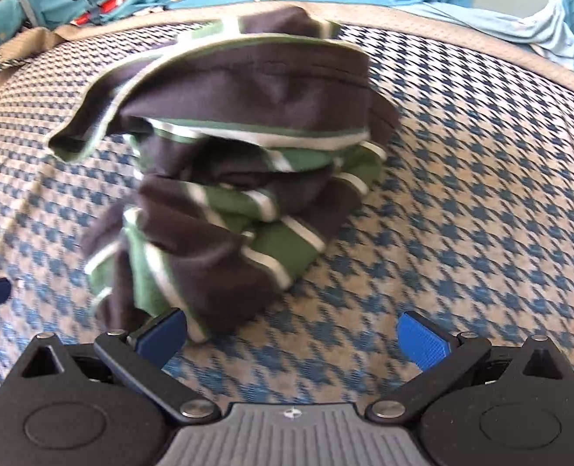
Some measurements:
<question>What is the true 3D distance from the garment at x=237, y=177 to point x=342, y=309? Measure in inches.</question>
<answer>About 3.4 inches.</answer>
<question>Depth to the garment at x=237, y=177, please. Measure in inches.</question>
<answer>It's roughly 6.3 inches from the lens.</answer>
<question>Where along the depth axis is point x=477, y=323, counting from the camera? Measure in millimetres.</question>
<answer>It's about 153 millimetres away.</answer>
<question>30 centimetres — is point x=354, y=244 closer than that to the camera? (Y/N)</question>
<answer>Y.</answer>
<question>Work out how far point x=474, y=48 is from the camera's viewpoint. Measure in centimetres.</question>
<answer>30.7 centimetres or so.</answer>
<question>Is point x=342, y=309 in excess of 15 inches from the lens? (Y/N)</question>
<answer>N.</answer>
